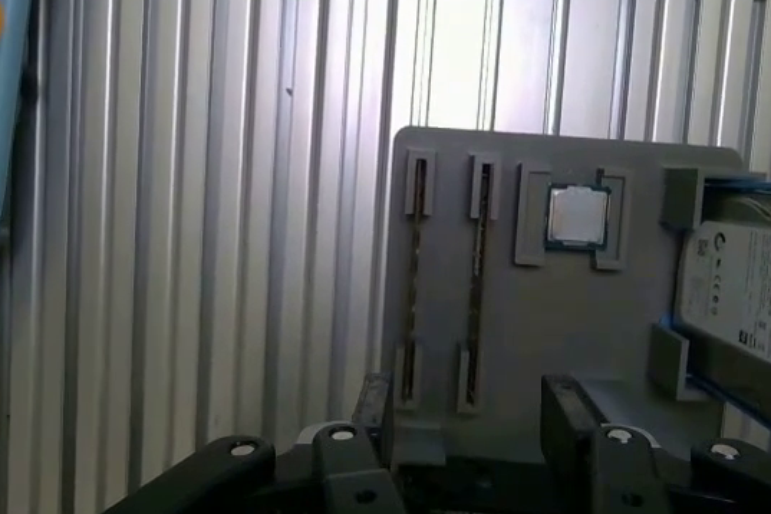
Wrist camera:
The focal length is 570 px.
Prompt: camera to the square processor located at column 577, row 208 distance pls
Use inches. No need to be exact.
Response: 13 inches

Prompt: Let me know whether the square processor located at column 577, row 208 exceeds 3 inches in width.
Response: no

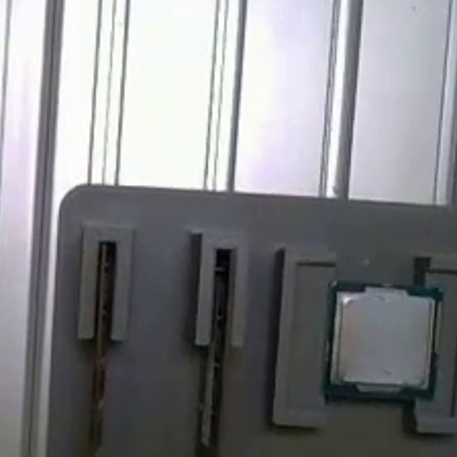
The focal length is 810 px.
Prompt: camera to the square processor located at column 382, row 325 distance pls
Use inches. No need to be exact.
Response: 10 inches

